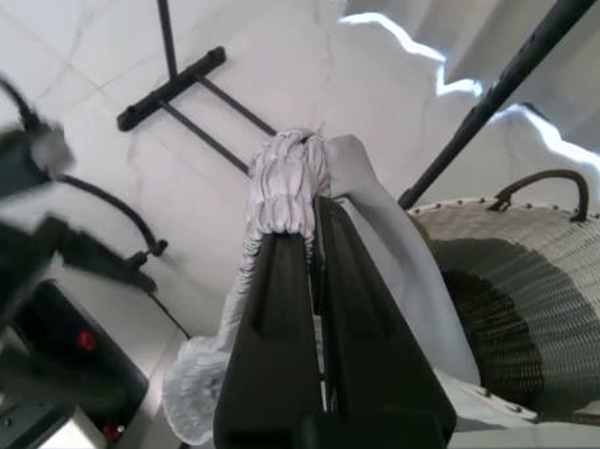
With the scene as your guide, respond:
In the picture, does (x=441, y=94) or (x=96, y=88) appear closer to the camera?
(x=96, y=88)

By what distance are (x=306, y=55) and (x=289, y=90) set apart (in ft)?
0.544

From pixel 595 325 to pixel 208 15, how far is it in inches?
53.23

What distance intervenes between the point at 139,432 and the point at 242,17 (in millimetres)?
1278

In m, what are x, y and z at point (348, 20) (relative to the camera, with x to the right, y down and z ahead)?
(0.166, -0.711, 1.470)

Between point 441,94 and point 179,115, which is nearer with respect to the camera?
point 179,115

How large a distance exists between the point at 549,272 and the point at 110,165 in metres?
1.038

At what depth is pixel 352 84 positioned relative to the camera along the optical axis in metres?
1.349

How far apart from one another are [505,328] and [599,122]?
2.387 ft

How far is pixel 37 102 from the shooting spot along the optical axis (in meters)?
1.139

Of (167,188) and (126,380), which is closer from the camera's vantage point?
(126,380)

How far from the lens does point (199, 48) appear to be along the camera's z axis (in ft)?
4.305

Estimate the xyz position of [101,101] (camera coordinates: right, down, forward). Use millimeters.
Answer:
(-572, -356, 1171)

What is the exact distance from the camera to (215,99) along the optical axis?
48.55 inches

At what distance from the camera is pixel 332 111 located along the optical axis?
4.227ft

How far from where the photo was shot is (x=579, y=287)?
2.582ft

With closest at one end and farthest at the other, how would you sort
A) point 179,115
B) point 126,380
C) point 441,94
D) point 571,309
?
1. point 126,380
2. point 571,309
3. point 179,115
4. point 441,94

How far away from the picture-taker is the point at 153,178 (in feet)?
3.586

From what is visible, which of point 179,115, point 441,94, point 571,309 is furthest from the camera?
point 441,94

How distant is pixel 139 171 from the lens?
109.5 centimetres

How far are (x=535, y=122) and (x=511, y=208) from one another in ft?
2.869

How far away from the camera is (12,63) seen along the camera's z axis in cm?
118.1

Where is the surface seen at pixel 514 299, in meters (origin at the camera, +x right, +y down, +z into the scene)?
(0.448, 0.158, 0.915)
